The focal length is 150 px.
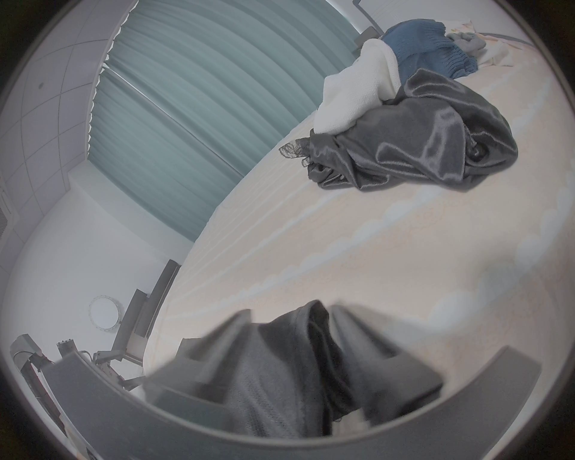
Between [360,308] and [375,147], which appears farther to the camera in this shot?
[375,147]

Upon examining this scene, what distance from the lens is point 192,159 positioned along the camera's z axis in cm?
146.3

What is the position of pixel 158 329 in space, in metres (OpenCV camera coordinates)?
(-0.600, 0.463, 0.516)

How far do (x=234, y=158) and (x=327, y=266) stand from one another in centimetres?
165.2

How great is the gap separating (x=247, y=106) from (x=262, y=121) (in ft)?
0.623

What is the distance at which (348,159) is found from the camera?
0.471 feet

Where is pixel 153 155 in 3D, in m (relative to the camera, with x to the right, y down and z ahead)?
(-1.602, -0.901, 1.388)

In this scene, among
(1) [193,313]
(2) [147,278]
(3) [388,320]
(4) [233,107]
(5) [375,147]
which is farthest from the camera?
(2) [147,278]

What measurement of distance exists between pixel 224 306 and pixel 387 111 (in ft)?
1.038

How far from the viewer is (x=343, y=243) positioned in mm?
129

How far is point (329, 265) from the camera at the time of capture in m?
0.125

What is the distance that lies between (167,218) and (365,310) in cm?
279.6

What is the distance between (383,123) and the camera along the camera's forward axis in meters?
0.110

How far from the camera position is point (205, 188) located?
1723mm

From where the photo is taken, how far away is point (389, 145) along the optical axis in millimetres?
102

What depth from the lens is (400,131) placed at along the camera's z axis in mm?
94

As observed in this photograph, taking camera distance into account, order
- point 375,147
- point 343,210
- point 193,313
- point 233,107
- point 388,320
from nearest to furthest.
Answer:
point 388,320, point 375,147, point 343,210, point 193,313, point 233,107

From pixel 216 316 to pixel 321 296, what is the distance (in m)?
0.187

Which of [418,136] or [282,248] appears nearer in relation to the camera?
[418,136]

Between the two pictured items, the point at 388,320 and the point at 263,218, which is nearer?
the point at 388,320

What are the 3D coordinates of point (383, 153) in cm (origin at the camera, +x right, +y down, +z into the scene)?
(8.0, -6.4, 10.9)

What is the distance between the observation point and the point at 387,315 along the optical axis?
72 millimetres

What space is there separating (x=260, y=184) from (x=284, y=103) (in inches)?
42.04
